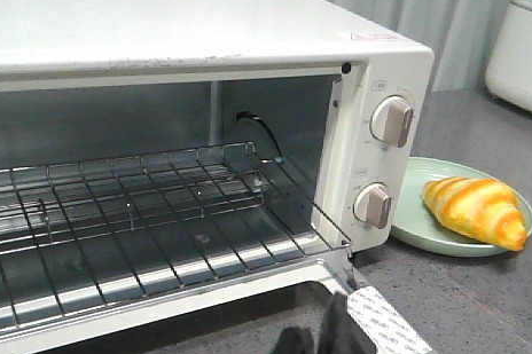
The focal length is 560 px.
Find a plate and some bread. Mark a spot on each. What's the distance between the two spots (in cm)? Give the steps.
Plate: at (416, 227), depth ≈ 58.7 cm
Bread: at (477, 207), depth ≈ 54.2 cm
Offset across the image ≈ 5.4 cm
Depth offset = 58.7 − 54.2 = 4.5 cm
Straight-line distance = √(offset across the image² + depth offset²) = √(5.4² + 4.5²) = 7.0 cm
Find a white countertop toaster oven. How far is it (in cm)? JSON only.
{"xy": [177, 159], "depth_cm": 56.5}
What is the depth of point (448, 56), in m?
0.999
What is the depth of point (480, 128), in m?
0.885
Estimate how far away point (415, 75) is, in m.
0.424
